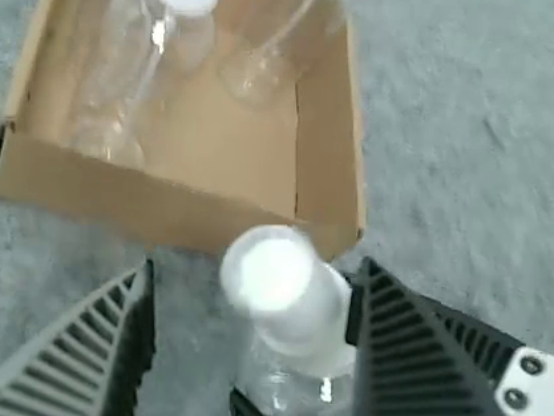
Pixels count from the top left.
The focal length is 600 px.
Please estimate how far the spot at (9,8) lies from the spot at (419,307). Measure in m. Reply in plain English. ~0.274 m
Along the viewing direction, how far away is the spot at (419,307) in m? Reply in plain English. Around 0.113 m.
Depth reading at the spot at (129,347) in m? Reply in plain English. Approximately 0.106 m.
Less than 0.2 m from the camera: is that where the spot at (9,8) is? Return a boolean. false
